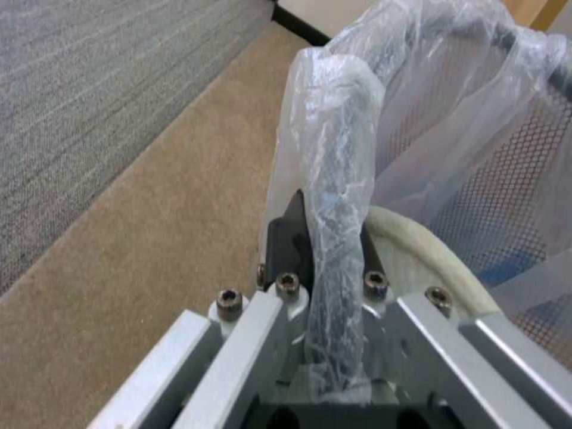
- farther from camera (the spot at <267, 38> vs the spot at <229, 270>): The spot at <267, 38>.
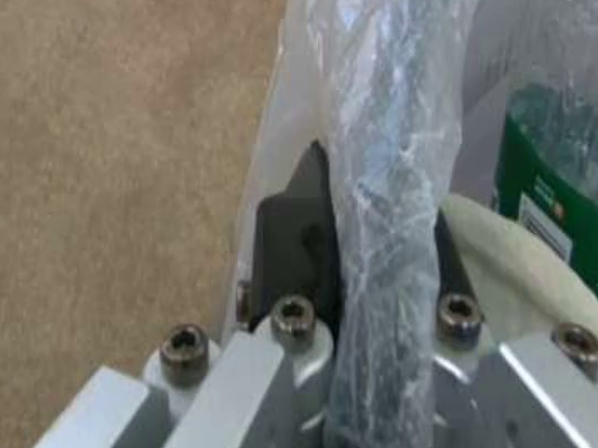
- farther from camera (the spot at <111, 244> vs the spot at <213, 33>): The spot at <213, 33>.
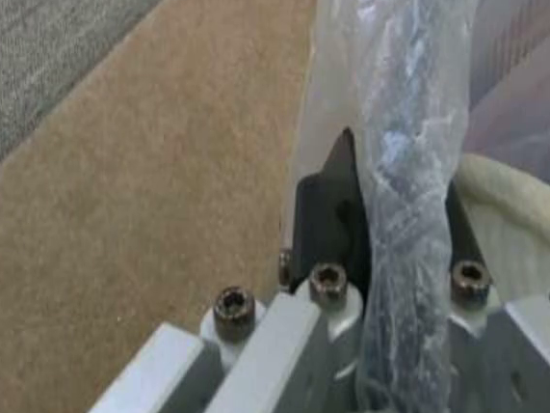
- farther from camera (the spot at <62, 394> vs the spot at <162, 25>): The spot at <162, 25>.
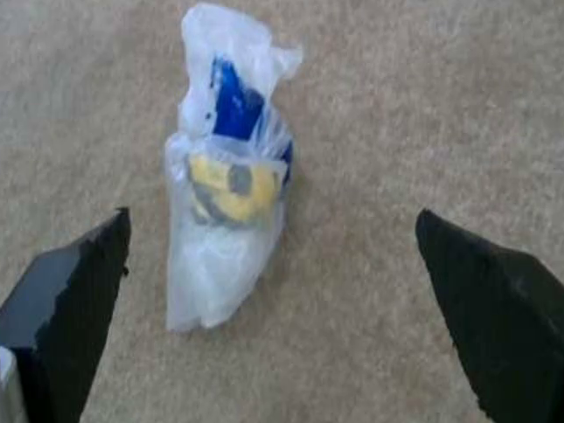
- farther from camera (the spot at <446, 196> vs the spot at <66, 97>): The spot at <66, 97>.
